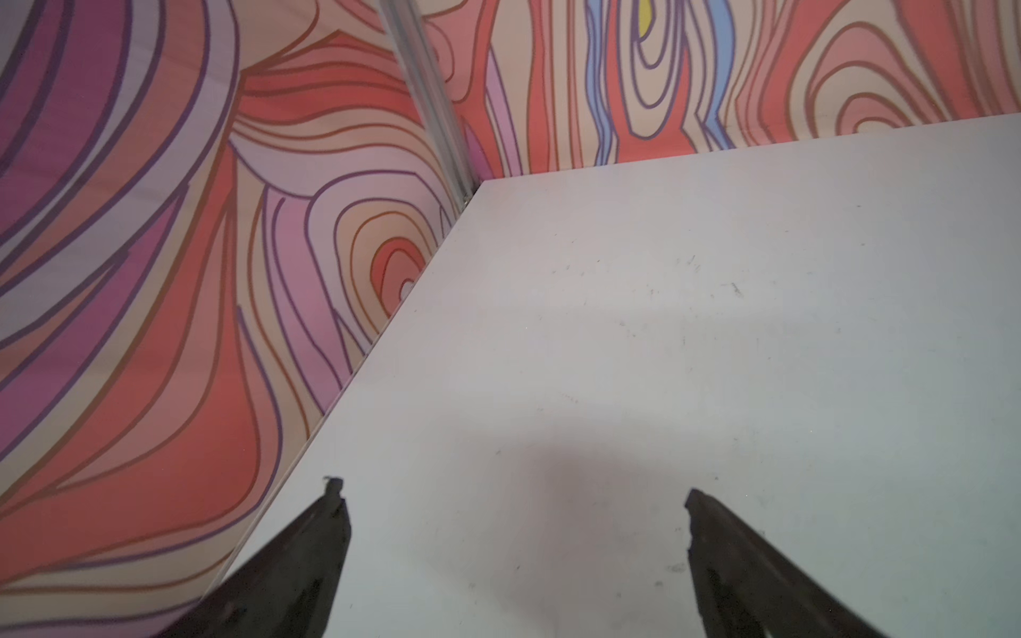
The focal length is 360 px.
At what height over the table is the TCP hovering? 114 millimeters
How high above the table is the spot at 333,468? 0 millimeters
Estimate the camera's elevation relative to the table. 212 millimeters
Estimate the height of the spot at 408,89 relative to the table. 132 millimeters
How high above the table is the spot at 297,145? 152 millimeters
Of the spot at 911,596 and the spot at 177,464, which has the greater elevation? the spot at 177,464
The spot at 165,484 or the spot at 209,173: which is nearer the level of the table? the spot at 165,484
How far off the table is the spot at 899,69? 38 millimeters
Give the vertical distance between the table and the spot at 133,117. 210 millimeters
